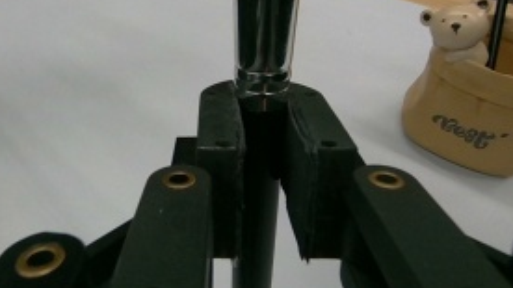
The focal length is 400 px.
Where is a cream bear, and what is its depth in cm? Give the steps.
Location: (460, 23)
Opposite edges: (451, 61), (457, 5)
Size in the image = √((457 - 451)² + (61 - 5)²) = 56 px
Real size ≈ 3.0 cm
Depth = focal length · real size / size in the image = 400 · 3.0 / 56 = 21.4 cm
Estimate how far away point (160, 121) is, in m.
0.314
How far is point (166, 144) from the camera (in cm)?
29.5
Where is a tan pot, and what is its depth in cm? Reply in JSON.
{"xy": [482, 114], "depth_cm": 22.6}
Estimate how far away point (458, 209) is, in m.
0.238
